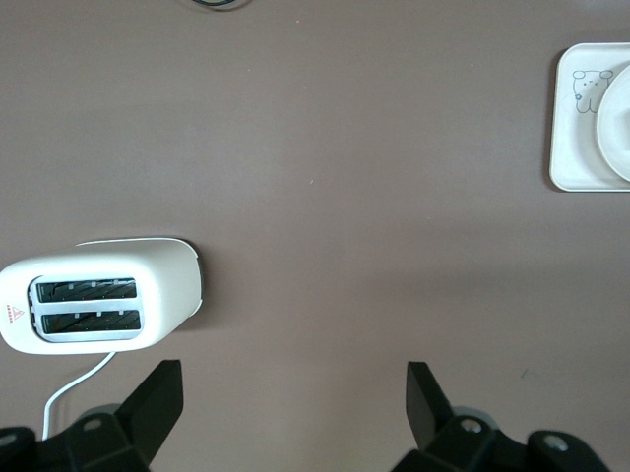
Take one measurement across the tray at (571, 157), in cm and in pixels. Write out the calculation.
Physical size ≈ 22.2 cm
Edges: (589, 43), (589, 191)
Size in the image = 191 - 43 = 148 px
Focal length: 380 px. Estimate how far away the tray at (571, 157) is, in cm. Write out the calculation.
Depth = focal length × physical size / size in the image = 380 × 22.2 / 148 = 57.0 cm
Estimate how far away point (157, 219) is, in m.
0.624
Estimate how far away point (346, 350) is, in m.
0.644
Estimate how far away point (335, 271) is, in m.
0.629
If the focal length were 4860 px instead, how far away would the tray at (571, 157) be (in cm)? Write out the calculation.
Depth = focal length × physical size / size in the image = 4860 × 22.2 / 148 = 729.0 cm
